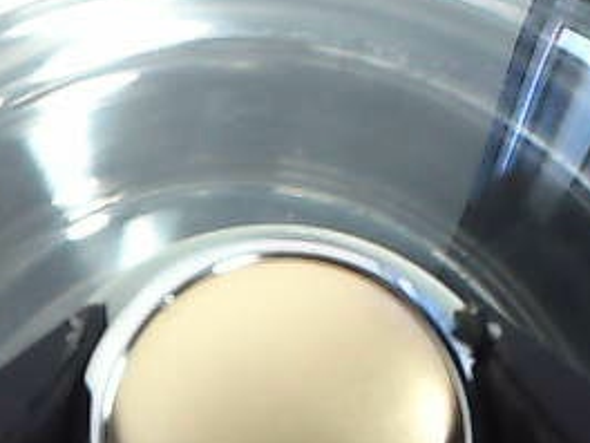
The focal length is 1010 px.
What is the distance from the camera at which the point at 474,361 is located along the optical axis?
0.124 meters

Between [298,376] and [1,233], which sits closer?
[298,376]

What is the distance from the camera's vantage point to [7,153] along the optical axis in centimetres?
18.3

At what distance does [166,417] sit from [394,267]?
30 mm

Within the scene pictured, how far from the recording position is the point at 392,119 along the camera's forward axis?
0.192 metres

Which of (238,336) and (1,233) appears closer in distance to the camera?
(238,336)

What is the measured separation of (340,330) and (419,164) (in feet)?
0.291

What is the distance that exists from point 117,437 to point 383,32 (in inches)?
4.10

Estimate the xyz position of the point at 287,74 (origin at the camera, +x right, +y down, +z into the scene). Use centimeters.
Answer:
(-0.1, -2.8, 19.1)

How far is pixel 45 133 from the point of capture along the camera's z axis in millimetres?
184

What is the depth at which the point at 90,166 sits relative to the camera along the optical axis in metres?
0.190

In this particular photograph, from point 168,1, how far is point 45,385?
94 mm

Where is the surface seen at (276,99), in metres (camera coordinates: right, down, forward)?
(-0.004, -0.023, 0.193)

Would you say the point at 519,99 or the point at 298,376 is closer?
the point at 298,376

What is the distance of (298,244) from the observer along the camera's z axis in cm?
11.6

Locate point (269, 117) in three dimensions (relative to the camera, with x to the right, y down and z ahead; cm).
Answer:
(-0.5, -2.0, 19.5)

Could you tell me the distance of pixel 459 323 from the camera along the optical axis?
0.126 m

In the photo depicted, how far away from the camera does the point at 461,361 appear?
0.113m

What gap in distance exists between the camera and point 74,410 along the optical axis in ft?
0.383
